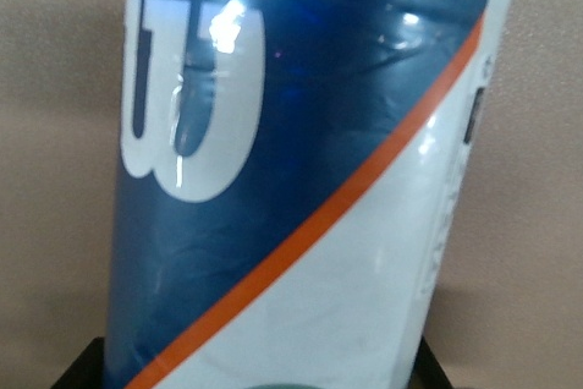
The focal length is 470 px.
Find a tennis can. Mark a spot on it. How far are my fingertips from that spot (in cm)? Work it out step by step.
Where the fingertips would meet: pixel (260, 344), depth ≈ 16.4 cm
Tennis can: pixel (300, 184), depth ≈ 8.3 cm
Forward = object depth - fingertip depth = 8.3 - 16.4 = -8.1 cm
Right of the fingertips ≈ 1.2 cm
Down from the fingertips ≈ -5.8 cm
Straight-line distance = √(forward² + right² + down²) = √((-8.1)² + 1.2² + (-5.8)²) = 10.0 cm
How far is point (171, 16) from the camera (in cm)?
8.2
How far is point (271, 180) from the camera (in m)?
0.08
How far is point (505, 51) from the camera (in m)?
0.14
